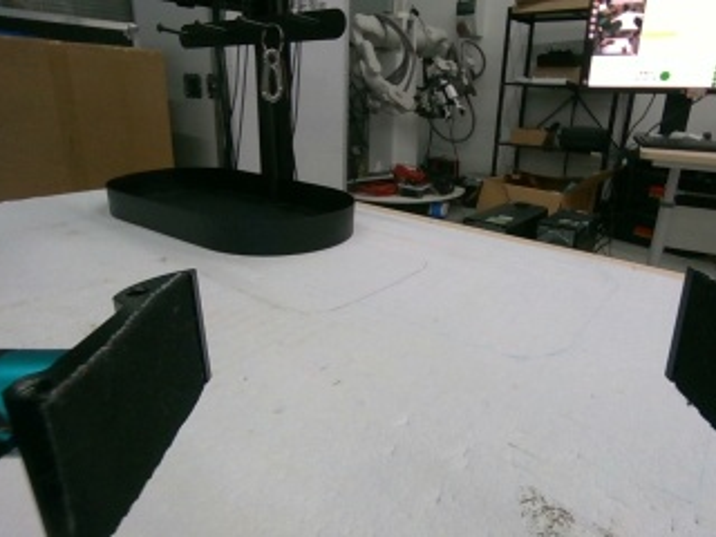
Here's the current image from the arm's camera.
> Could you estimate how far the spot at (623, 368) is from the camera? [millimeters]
245 mm
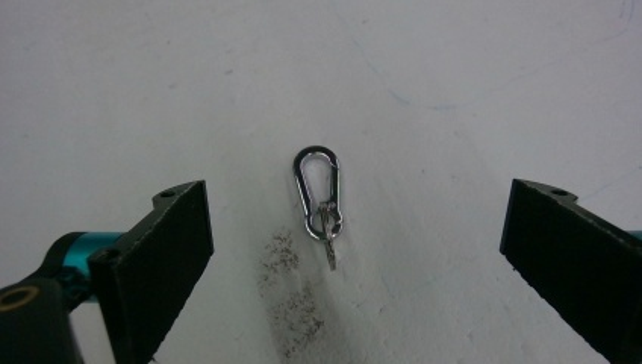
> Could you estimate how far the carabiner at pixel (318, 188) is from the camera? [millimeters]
165 mm
